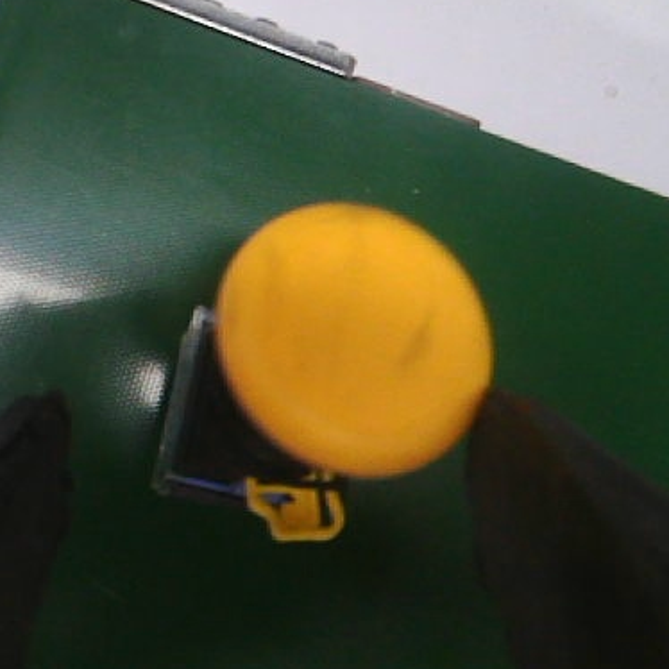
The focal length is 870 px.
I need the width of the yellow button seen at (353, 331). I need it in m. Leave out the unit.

0.044

